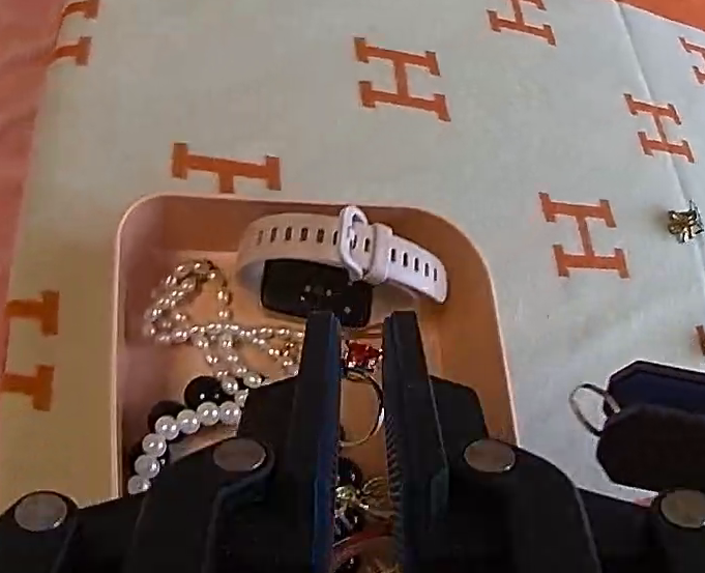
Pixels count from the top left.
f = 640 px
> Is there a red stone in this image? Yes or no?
Yes
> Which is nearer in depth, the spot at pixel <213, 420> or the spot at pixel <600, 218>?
Comparing the spot at pixel <213, 420> and the spot at pixel <600, 218>, the smaller distance from the camera belongs to the spot at pixel <213, 420>.
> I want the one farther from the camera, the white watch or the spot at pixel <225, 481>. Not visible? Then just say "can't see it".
For the white watch versus the spot at pixel <225, 481>, the deeper object is the white watch.
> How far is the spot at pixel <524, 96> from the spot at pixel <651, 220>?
The actual distance between the spot at pixel <524, 96> and the spot at pixel <651, 220> is close to 10.0 centimetres.
